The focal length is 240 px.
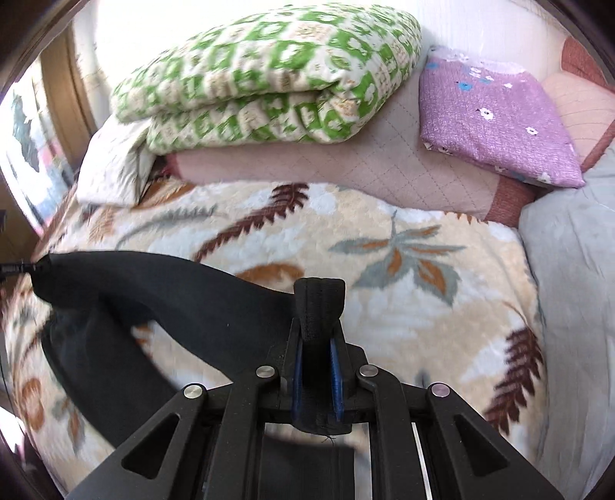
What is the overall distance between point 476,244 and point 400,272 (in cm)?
13.3

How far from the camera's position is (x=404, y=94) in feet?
0.83

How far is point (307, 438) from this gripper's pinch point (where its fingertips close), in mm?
107

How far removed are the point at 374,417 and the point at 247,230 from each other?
0.29 meters

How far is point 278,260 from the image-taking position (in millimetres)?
279

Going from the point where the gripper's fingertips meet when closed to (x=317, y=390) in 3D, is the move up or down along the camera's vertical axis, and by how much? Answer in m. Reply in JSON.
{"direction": "down", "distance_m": 0.024}

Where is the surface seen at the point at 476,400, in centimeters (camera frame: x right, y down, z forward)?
(15.1, 12.6, 15.4)

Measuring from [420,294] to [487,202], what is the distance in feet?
0.64

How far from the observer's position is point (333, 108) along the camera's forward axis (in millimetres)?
209

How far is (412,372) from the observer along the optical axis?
0.18m

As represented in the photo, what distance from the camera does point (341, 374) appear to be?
0.07 m

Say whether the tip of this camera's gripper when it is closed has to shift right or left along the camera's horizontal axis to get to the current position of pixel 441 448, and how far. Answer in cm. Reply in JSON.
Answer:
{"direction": "right", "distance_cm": 3.5}

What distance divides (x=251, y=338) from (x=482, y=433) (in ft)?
0.46

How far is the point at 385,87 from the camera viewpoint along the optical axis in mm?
198

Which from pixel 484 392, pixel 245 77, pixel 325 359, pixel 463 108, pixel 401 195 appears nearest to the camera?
pixel 325 359

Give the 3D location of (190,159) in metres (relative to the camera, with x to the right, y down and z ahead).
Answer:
(-0.261, -0.222, 0.417)

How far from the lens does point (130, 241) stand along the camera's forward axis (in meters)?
0.33

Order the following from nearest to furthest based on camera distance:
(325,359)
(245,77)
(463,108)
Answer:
(325,359) < (245,77) < (463,108)

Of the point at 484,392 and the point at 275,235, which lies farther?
the point at 275,235

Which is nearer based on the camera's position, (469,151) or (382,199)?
(469,151)

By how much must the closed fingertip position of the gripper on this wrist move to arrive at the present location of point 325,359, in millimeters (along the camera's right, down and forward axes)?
(4, 8, -25)

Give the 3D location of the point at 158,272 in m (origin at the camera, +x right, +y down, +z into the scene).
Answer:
(-0.142, 0.007, 0.182)

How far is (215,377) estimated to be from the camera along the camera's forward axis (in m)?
0.19

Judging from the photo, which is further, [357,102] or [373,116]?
[373,116]

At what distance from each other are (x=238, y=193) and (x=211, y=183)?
0.09 metres

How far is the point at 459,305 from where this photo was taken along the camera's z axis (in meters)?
0.22

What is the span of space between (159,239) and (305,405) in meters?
0.35
